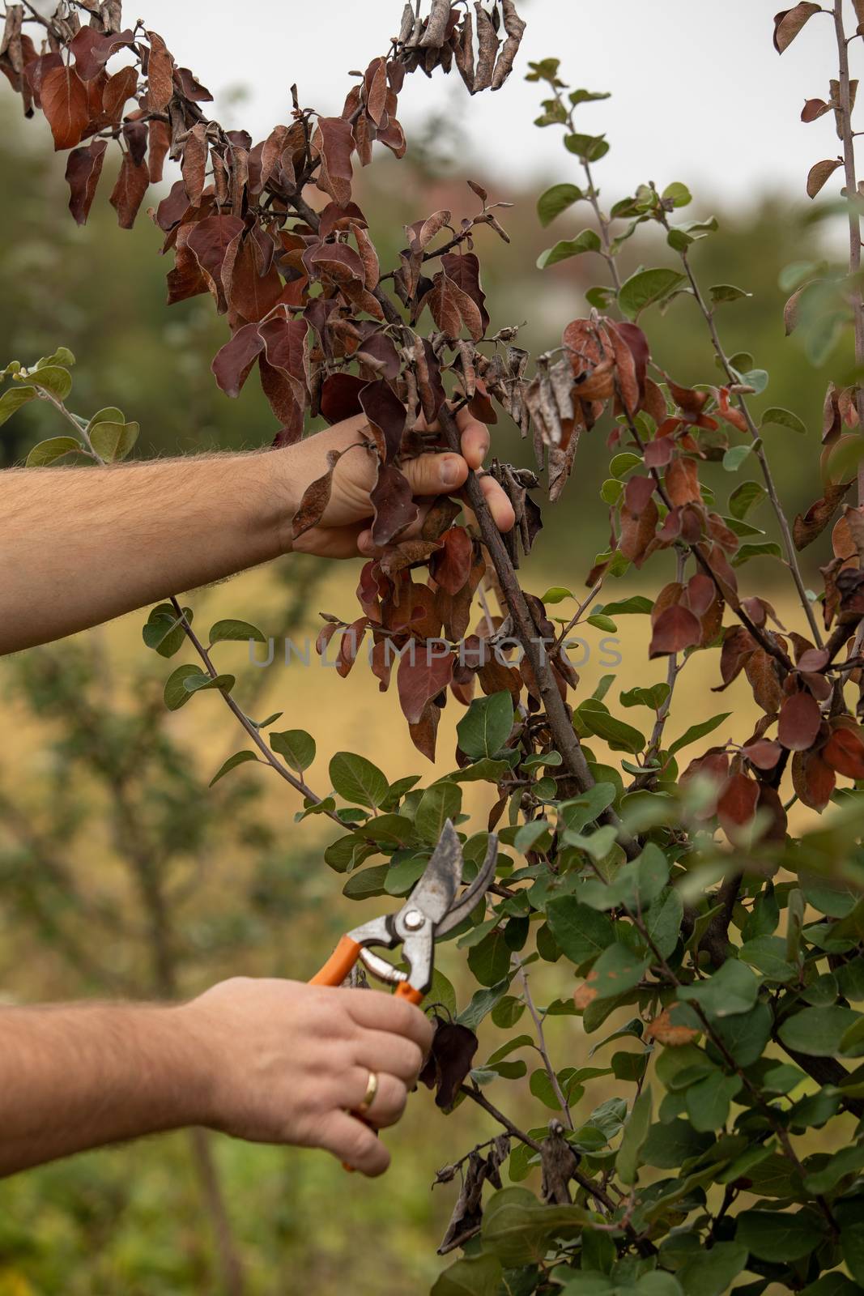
The metal blade located at <440, 878> has a width of 20 millimeters.
From the lens, the metal blade located at <440, 878> is about 991 millimeters away.
The true width of the green leaf located at <526, 1226> is 39 millimeters.
Tip to tip, the brown withered leaf located at <214, 250> measures about 58 millimeters.
Between the brown withered leaf located at <214, 250> and the green leaf located at <526, 1226>, the one that comes first in depth is the green leaf.
